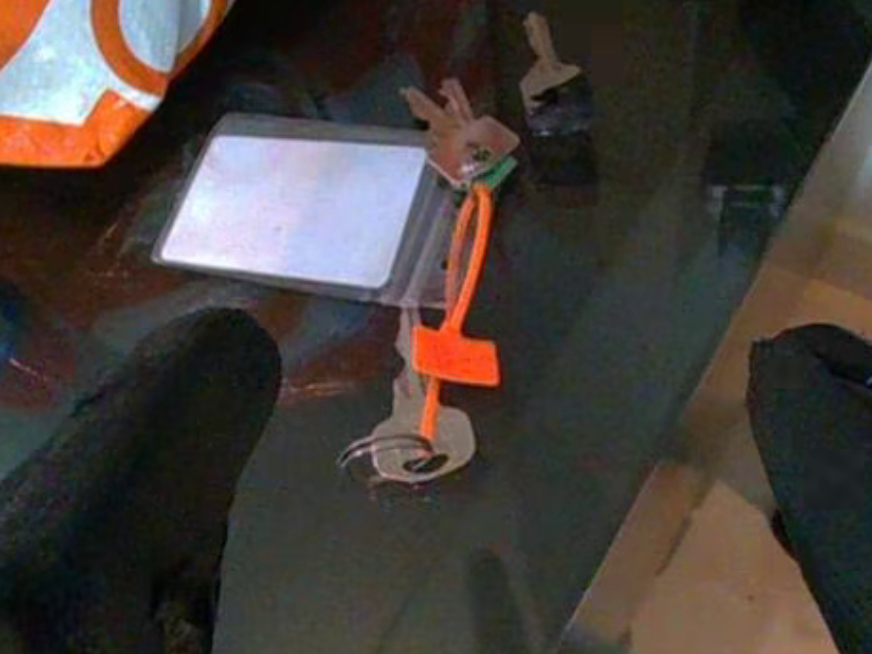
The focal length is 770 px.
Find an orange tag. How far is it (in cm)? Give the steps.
Position in the image: (446, 355)
Endpoints: (414, 350), (496, 364)
Span in the image = √((496 − 414)² + (364 − 350)²) = 83 px
Physical span ≈ 2.3 cm
Depth = focal length × physical span ÷ span in the image = 770 × 2.3 ÷ 83 = 21.3 cm
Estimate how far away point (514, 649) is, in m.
0.19
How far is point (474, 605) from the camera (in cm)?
19.6
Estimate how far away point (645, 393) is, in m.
0.21
